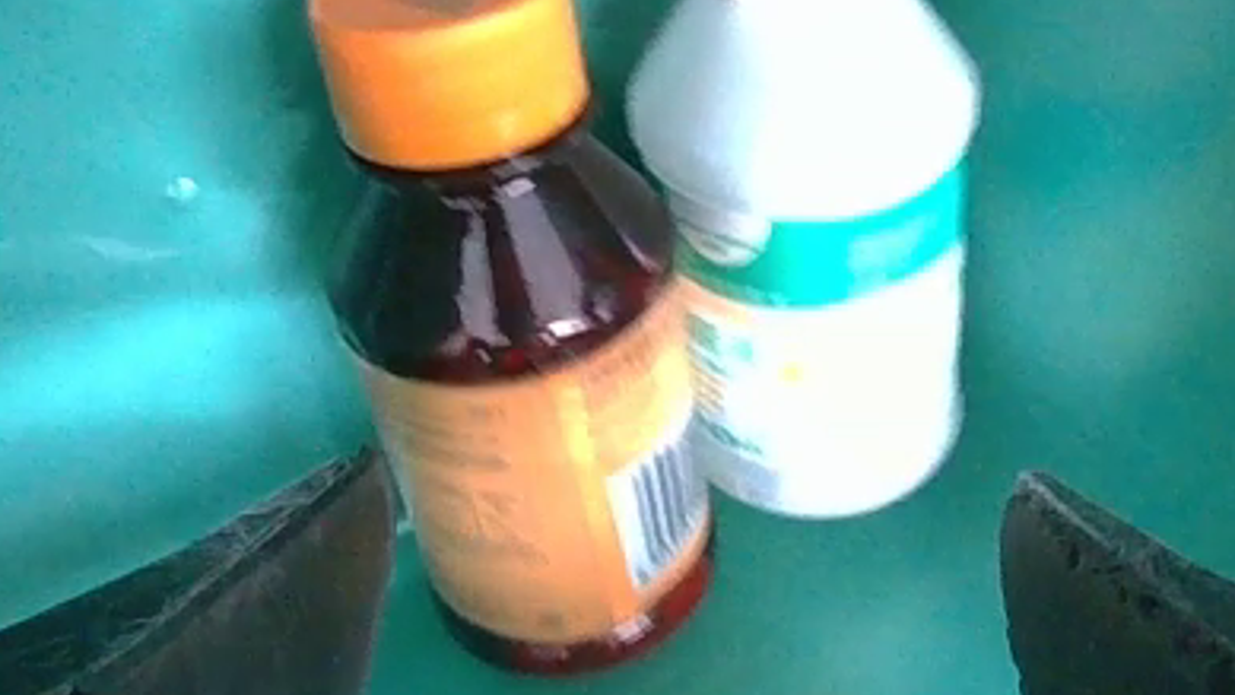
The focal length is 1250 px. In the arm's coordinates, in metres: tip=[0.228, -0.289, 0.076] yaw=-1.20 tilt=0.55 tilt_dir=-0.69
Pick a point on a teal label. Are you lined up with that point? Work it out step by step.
Teal label: at (795, 261)
Spot straight below the gripper: (648, 437)
Error right in the picture ~ 0.022 m
Error up in the picture ~ 0.019 m
Picture right, in the arm's axes = (cos(yaw), sin(yaw)) = (cos(-1.20), sin(-1.20)) = (0.362, -0.932)
Picture up, in the arm's axes = (-sin(yaw), cos(yaw)) = (0.932, 0.362)
Move = error right * picture right + error up * picture up = 0.022 * (0.362, -0.932) + 0.019 * (0.932, 0.362) = (0.026, -0.014) m
Target = tip + move = (0.228, -0.289) + (0.026, -0.014) = (0.254, -0.303) m
Length of the move = sqrt(0.026**2 + (-0.014)**2) = 0.030 m
Lined up (within 0.02 m)? 0.030 >= 0.02, so no
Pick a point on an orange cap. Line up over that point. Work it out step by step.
Orange cap: at (449, 30)
Spot straight below the gripper: (648, 437)
Error right in the picture ~ -0.016 m
Error up in the picture ~ 0.055 m
Picture right, in the arm's axes = (cos(yaw), sin(yaw)) = (cos(-1.20), sin(-1.20)) = (0.362, -0.932)
Picture up, in the arm's axes = (-sin(yaw), cos(yaw)) = (0.932, 0.362)
Move = error right * picture right + error up * picture up = -0.016 * (0.362, -0.932) + 0.055 * (0.932, 0.362) = (0.045, 0.035) m
Target = tip + move = (0.228, -0.289) + (0.045, 0.035) = (0.273, -0.254) m
Length of the move = sqrt(0.045**2 + 0.035**2) = 0.057 m
Lined up to begin with (within 0.02 m)? 0.057 >= 0.02, so no
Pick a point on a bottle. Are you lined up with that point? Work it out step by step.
Bottle: at (506, 299)
Spot straight below the gripper: (648, 437)
Error right in the picture ~ -0.015 m
Error up in the picture ~ 0.024 m
Picture right, in the arm's axes = (cos(yaw), sin(yaw)) = (cos(-1.20), sin(-1.20)) = (0.362, -0.932)
Picture up, in the arm's axes = (-sin(yaw), cos(yaw)) = (0.932, 0.362)
Move = error right * picture right + error up * picture up = -0.015 * (0.362, -0.932) + 0.024 * (0.932, 0.362) = (0.017, 0.023) m
Target = tip + move = (0.228, -0.289) + (0.017, 0.023) = (0.245, -0.266) m
Length of the move = sqrt(0.017**2 + 0.023**2) = 0.029 m
Lined up (within 0.02 m)? 0.029 >= 0.02, so no
